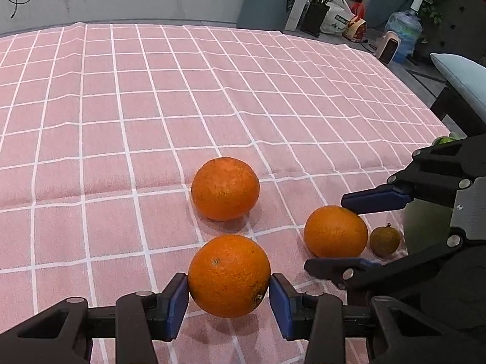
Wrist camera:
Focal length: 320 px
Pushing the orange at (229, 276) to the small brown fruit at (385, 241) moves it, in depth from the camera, farther
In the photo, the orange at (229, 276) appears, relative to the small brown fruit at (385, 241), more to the left.
